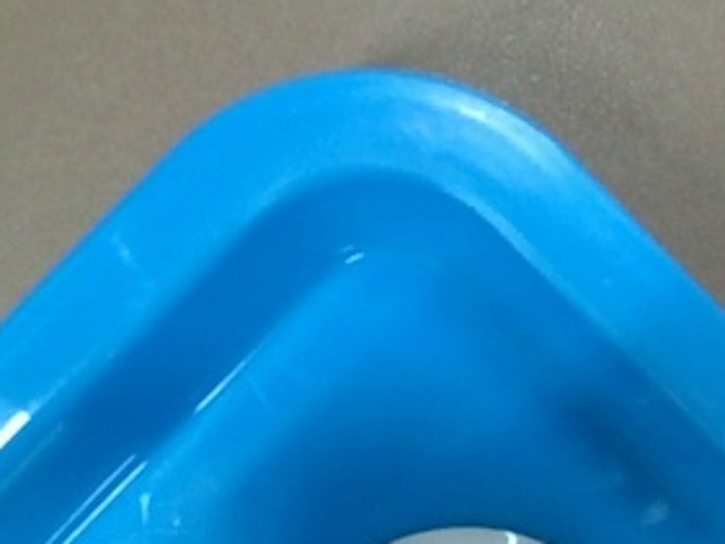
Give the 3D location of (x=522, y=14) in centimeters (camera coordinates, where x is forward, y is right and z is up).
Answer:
(16.3, 2.6, 4.2)

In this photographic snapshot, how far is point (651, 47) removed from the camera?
0.527 feet

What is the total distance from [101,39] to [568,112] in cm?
7.7

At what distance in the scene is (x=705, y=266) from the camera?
16.1 cm

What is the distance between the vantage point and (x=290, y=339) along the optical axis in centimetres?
16.7

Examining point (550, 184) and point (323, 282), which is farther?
point (323, 282)

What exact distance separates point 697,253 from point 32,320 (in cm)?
10.1

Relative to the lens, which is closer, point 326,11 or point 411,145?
point 411,145

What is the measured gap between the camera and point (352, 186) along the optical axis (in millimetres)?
137

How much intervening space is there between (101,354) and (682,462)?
8.6 cm

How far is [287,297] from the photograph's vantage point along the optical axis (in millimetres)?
163

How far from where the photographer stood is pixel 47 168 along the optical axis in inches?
6.83

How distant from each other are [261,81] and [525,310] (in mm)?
58

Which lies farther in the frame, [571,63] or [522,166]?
[571,63]

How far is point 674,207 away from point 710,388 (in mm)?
42

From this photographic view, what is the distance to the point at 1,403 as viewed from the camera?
13.7cm

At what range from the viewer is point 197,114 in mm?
170

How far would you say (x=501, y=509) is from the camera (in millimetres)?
164

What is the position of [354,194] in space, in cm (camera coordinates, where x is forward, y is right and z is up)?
(14.1, -0.1, 1.1)

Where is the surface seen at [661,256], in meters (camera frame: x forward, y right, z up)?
(0.129, 0.040, 0.002)
